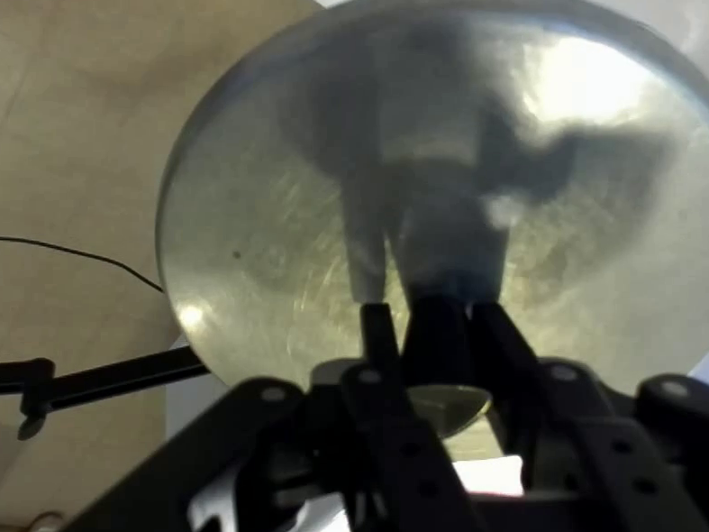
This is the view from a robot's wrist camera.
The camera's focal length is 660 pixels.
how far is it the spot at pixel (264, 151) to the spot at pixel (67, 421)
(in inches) 88 in
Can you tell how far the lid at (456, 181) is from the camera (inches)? 6 in
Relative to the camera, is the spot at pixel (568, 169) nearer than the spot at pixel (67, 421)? yes
